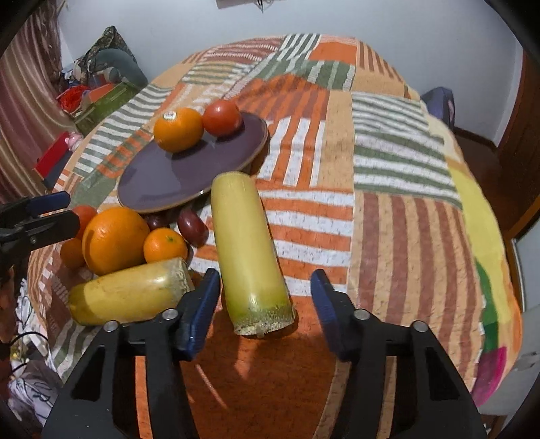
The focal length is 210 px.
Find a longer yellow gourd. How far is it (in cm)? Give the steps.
Position in the image: (248, 250)
Endpoints: (218, 263), (274, 245)
Size in pixels = sqrt((274 - 218)**2 + (263 - 245)**2) = 59 px
True size ~ 3.6 cm
Depth = focal length * true size / size in pixels = 210 * 3.6 / 59 = 12.8 cm
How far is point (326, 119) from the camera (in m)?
0.220
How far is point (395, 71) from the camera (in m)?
0.354
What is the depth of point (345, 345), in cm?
6.2
